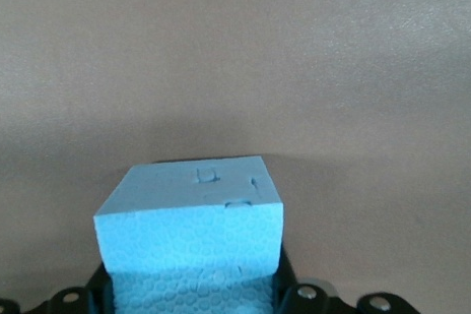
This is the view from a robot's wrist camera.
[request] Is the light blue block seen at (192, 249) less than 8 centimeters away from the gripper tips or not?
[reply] yes
